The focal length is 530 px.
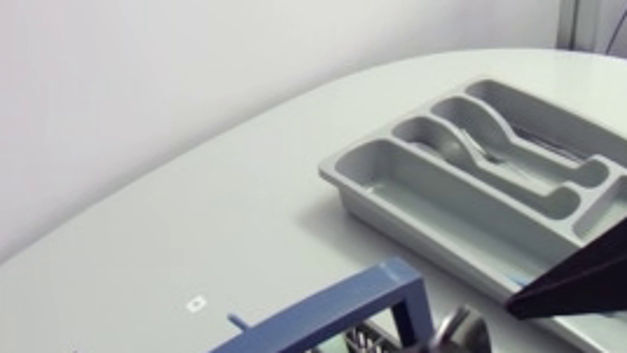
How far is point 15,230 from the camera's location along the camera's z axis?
2.052ft

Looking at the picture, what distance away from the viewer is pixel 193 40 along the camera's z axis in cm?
69.7

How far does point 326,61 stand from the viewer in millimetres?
848

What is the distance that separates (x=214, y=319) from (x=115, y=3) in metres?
0.40

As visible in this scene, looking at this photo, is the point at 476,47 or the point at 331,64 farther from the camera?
the point at 476,47

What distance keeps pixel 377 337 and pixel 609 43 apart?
4.350ft

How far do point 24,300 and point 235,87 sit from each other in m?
0.41

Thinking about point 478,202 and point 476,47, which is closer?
point 478,202

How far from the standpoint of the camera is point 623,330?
376 millimetres

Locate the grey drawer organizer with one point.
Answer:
[422, 141]

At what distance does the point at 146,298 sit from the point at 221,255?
9.1 centimetres

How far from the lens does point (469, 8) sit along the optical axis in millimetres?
992

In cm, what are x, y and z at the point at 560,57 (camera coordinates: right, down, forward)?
(41.2, -21.3, 82.2)

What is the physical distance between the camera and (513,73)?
30.89 inches

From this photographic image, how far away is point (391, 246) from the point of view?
51.6 cm

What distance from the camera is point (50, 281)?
0.56 meters

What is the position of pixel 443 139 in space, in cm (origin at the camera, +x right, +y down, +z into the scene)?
(14.6, -4.3, 58.9)

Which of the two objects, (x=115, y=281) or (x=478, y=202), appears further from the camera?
(x=115, y=281)
